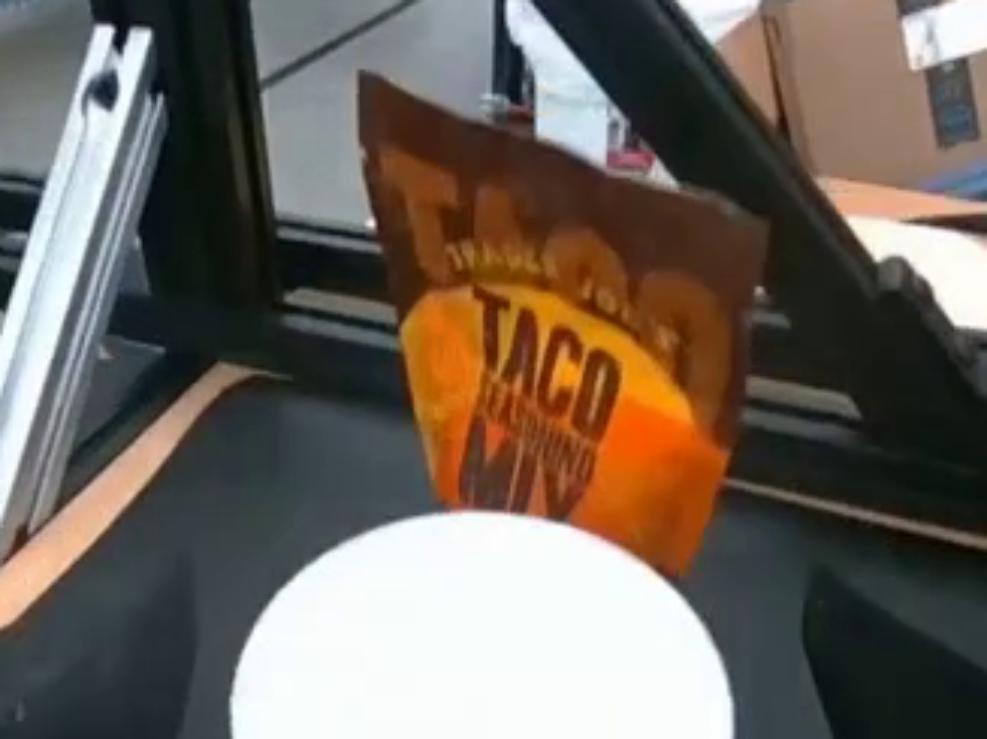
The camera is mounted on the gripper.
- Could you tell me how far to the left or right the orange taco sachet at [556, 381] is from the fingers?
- 1.5 cm to the right.
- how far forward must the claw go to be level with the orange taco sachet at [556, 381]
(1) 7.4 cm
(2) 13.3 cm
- (1) 7.4 cm
